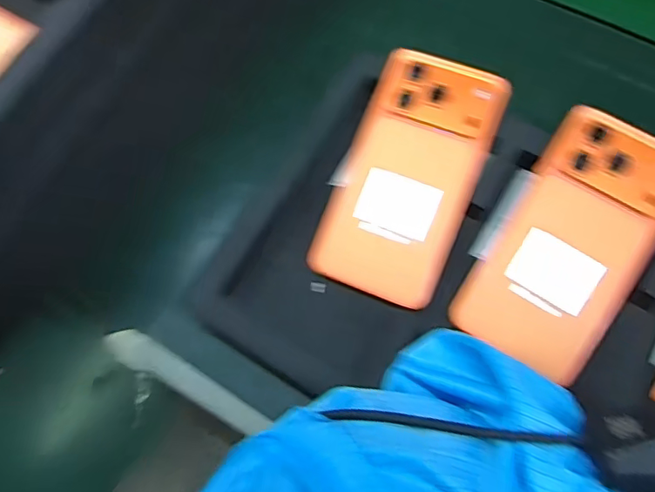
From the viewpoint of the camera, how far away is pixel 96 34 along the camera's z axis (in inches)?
11.19

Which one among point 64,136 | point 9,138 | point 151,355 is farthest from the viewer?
point 151,355

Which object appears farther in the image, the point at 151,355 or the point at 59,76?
the point at 151,355

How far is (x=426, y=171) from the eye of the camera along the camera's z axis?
0.338m

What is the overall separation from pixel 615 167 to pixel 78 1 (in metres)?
0.322

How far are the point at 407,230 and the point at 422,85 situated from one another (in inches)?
3.85

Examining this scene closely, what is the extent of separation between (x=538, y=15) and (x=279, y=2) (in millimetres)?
220

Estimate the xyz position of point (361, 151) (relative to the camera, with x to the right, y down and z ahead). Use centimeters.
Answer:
(2.3, -6.3, 34.5)

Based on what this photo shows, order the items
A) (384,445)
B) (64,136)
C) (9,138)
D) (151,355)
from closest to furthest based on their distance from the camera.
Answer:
(384,445)
(9,138)
(64,136)
(151,355)

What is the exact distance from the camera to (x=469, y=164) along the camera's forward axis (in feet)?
1.093

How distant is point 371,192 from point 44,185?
19.6 cm

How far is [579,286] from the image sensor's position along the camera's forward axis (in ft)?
1.022

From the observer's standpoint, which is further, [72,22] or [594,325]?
[594,325]

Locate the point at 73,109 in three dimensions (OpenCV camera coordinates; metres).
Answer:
(-0.144, -0.078, 0.296)

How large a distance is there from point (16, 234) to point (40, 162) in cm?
4.6

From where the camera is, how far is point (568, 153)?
0.323 m

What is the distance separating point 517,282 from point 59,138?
0.283m

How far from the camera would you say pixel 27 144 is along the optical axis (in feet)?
0.911

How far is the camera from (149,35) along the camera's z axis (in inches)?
12.48

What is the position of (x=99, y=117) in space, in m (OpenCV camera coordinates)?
(-0.138, -0.078, 0.316)

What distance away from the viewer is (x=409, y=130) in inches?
13.51

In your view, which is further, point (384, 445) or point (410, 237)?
point (410, 237)

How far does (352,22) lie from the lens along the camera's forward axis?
422 millimetres
